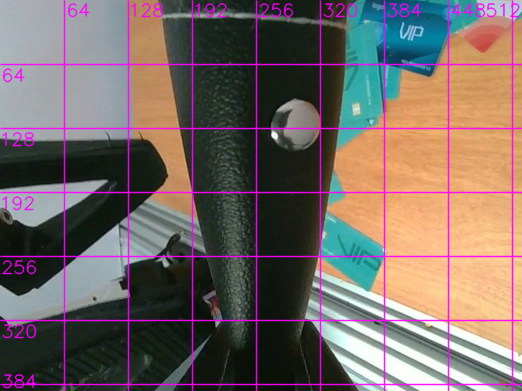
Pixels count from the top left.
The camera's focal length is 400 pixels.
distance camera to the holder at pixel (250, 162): 2 in.
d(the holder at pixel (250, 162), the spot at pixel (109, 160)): 3 in.
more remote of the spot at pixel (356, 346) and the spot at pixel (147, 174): The spot at pixel (356, 346).
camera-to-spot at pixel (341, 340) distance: 17 in.
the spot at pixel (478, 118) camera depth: 12 in.
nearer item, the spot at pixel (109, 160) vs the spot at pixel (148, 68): The spot at pixel (109, 160).
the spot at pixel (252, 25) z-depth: 2 in.
